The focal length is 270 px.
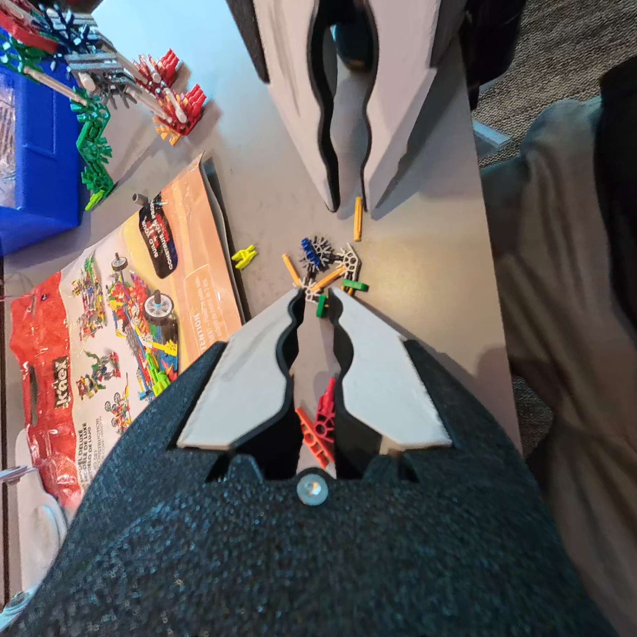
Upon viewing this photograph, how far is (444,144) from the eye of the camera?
14.3cm

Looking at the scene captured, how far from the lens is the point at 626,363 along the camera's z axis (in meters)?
0.180

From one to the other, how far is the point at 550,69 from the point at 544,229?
34.58 inches

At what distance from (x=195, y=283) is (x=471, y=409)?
0.612 feet

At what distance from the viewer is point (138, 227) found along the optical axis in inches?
9.01

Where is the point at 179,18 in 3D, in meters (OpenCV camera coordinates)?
(-0.121, -0.262, 0.234)

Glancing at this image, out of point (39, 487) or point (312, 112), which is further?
point (39, 487)

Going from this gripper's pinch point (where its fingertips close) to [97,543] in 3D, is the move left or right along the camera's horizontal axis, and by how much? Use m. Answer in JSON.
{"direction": "left", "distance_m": 0.040}

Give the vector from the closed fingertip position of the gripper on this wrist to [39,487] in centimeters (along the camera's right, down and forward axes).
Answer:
(-32.0, 20.9, 15.4)

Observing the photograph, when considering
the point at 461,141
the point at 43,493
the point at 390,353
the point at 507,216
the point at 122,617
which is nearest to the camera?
the point at 122,617

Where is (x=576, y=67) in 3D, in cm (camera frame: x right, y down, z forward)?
(65.2, -63.4, 67.6)

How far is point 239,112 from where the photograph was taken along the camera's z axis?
0.667 ft

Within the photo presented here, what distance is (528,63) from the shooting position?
71.9 cm

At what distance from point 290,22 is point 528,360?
255 mm

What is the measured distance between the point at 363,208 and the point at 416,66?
6.9 centimetres

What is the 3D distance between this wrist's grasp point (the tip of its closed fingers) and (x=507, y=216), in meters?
0.179

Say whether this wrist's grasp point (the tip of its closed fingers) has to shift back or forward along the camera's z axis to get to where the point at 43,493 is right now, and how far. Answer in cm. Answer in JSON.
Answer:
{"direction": "forward", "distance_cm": 14.9}

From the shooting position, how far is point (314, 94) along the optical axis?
113 millimetres

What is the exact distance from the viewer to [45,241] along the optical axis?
0.329m

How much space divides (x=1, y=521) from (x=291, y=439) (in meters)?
0.563

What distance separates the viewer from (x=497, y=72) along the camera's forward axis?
7.26 inches

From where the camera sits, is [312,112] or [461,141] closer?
[312,112]

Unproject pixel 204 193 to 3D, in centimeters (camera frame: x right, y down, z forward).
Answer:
(-8.3, -9.1, 19.5)

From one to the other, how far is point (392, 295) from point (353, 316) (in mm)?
53

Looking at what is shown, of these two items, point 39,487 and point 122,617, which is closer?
point 122,617

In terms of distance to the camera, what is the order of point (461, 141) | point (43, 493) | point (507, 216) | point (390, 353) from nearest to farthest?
point (390, 353) < point (461, 141) < point (507, 216) < point (43, 493)

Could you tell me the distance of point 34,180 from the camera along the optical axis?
251 mm
